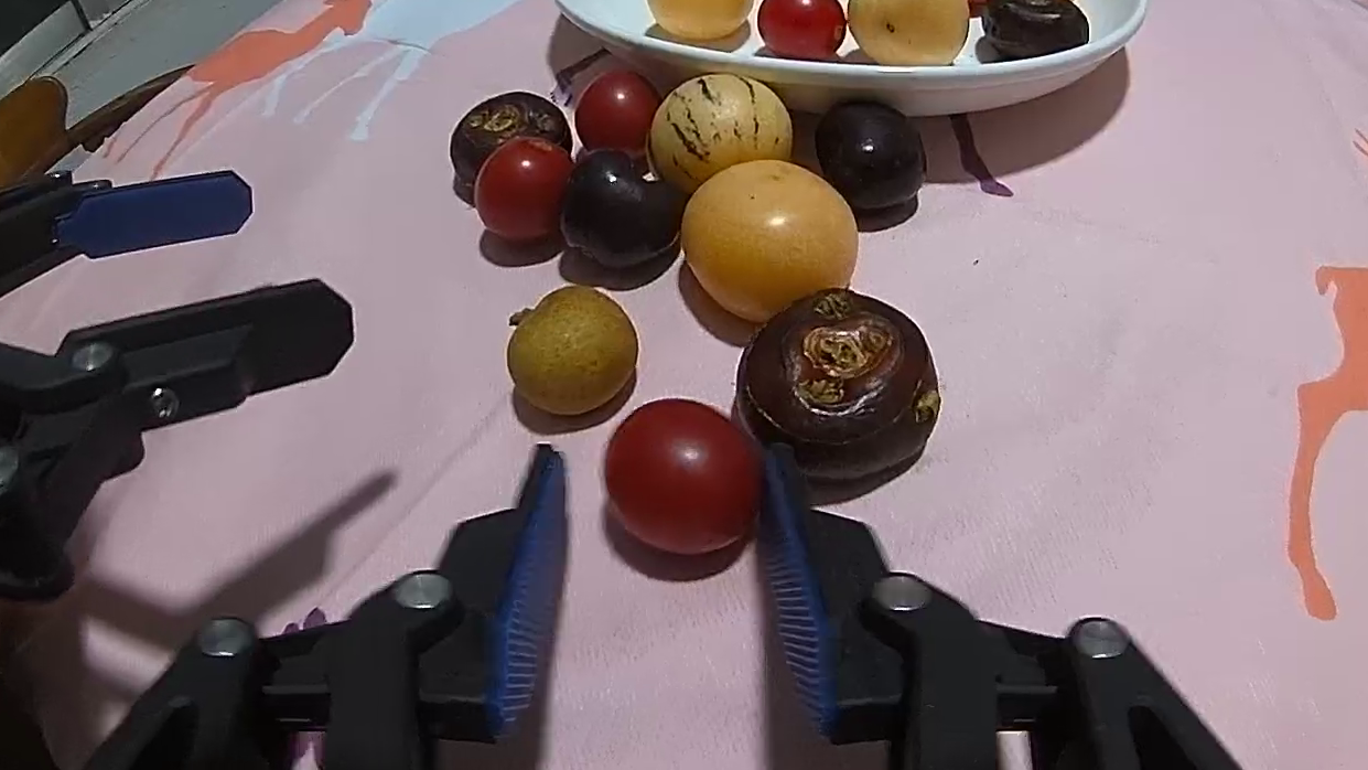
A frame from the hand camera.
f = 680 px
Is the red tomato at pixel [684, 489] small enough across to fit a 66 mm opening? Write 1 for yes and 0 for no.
1
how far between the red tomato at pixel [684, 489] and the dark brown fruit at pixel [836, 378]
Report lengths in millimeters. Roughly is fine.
The dark brown fruit at pixel [836, 378] lies at a distance from the red tomato at pixel [684, 489] of about 37 mm.
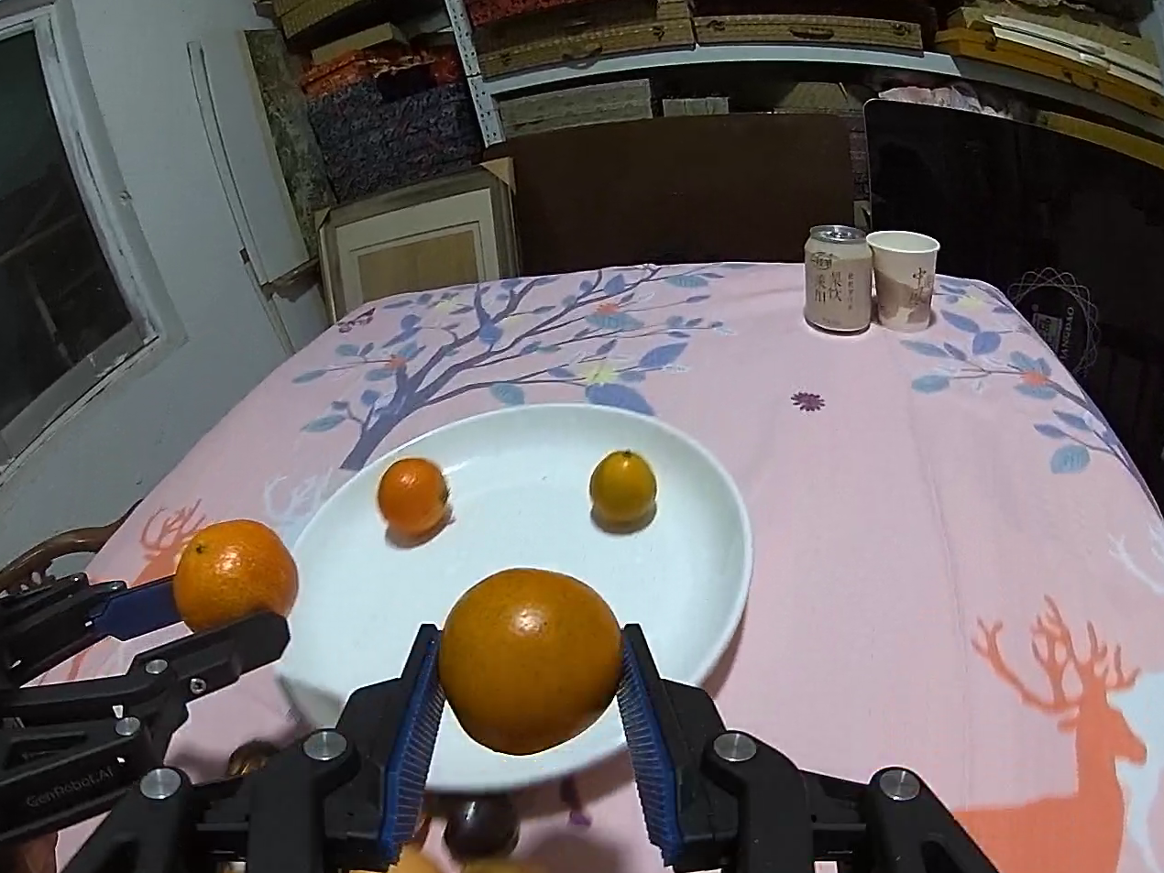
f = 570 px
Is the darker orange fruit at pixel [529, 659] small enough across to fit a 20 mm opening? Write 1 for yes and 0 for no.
0
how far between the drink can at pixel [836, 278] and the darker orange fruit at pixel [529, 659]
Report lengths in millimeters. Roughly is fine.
The darker orange fruit at pixel [529, 659] lies at a distance from the drink can at pixel [836, 278] of about 467 mm.
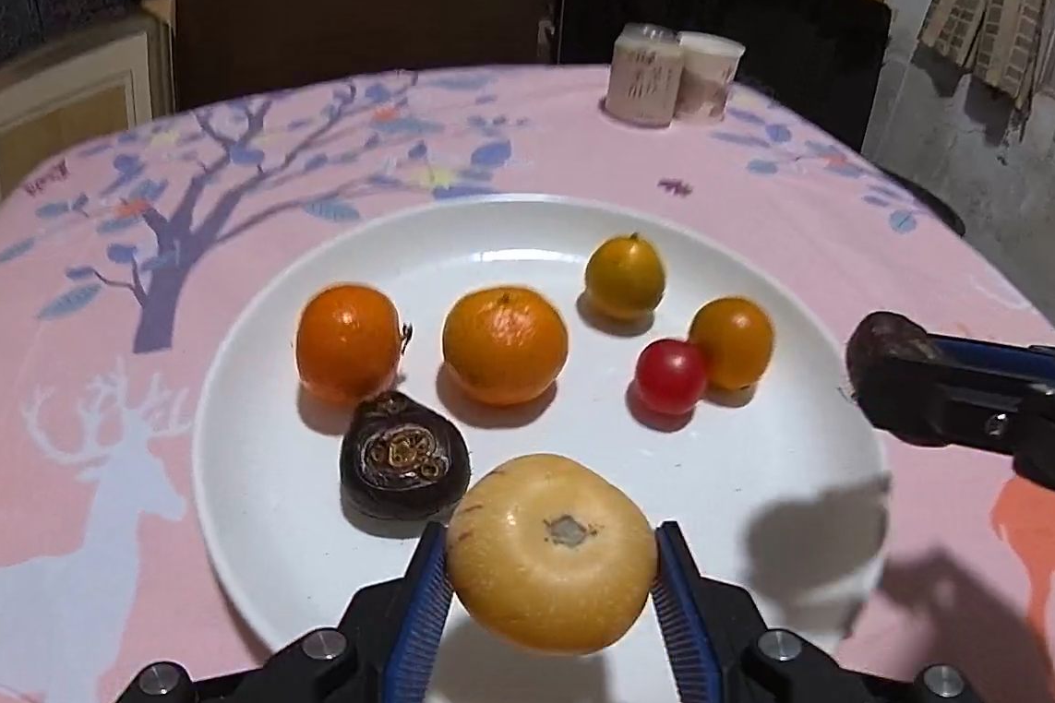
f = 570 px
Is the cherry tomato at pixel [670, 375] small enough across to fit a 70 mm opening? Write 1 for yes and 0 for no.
1
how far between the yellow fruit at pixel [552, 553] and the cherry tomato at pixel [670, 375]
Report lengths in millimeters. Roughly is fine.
The cherry tomato at pixel [670, 375] lies at a distance from the yellow fruit at pixel [552, 553] of about 127 mm.
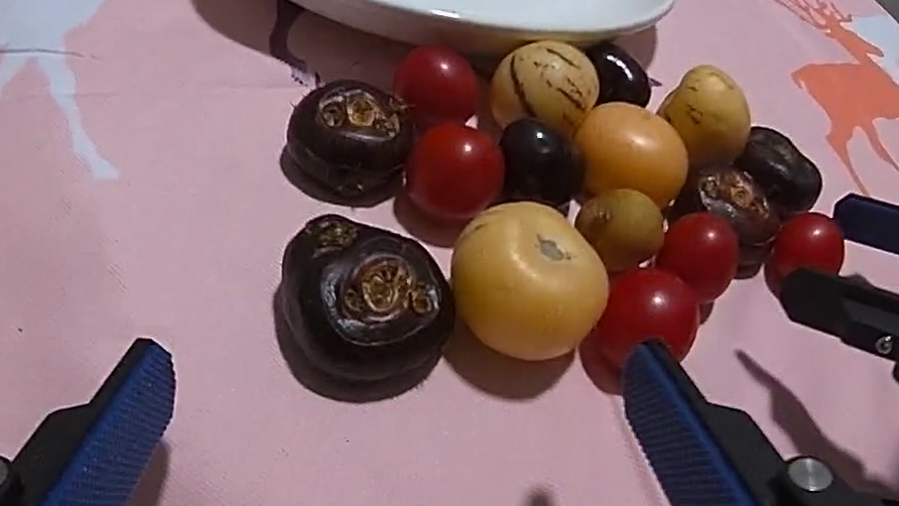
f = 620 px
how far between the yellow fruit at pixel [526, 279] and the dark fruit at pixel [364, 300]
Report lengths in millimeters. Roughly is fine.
The dark fruit at pixel [364, 300] lies at a distance from the yellow fruit at pixel [526, 279] of about 40 mm.
